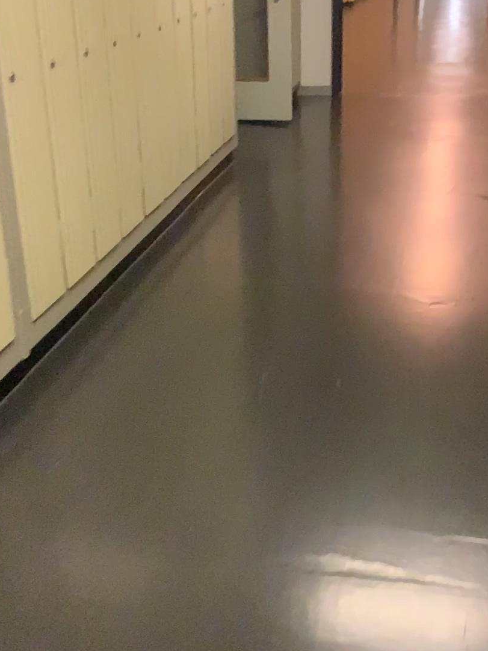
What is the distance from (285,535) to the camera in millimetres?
2366

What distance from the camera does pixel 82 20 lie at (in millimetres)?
3423

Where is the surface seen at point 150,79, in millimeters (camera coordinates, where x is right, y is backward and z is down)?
(-413, -4223, -1087)

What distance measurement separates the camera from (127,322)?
3574mm

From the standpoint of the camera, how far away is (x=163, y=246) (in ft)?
14.4

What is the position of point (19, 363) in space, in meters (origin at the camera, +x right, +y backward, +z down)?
(-0.74, -3.20, 0.12)

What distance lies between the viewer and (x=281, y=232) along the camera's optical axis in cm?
456

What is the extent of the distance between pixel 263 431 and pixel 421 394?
528 millimetres

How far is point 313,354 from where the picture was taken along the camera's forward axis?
10.8 ft

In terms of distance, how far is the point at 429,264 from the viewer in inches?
160

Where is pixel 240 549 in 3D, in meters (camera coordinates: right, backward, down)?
(-0.01, -2.32, 0.53)

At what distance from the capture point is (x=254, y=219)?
4.79 m

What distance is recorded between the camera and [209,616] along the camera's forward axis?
2.10m

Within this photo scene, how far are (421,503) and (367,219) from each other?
8.04 ft

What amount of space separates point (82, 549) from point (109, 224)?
1789mm
